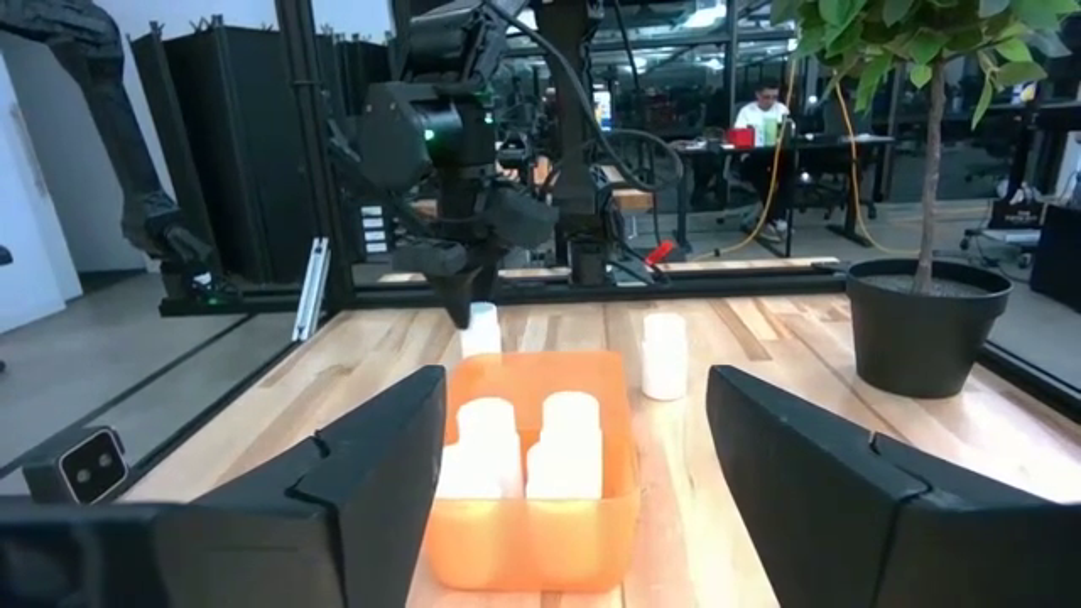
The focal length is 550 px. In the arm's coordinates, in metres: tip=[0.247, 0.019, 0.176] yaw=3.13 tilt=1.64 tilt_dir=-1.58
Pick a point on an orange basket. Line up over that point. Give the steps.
Orange basket: at (504, 546)
Where the gripper would land: below the image
Offset right in the image ≈ -0.043 m
Offset up in the image ≈ 0.139 m
Image right, in the arm's axes = (cos(yaw), sin(yaw)) = (cos(3.13), sin(3.13)) = (-1.000, 0.012)
Image up, in the arm's axes = (-sin(yaw), cos(yaw)) = (-0.012, -1.000)
Move = offset right × image right + offset up × image up = -0.043 × (-1.000, 0.012) + 0.139 × (-0.012, -1.000) = (0.041, -0.140) m
Target = tip + move = (0.247, 0.019) + (0.041, -0.140) = (0.288, -0.121) m
Distance to move = √(0.041² + (-0.140)²) = 0.146 m
Lined up before the move (within 0.02 m)? 0.146 ≥ 0.02, so no
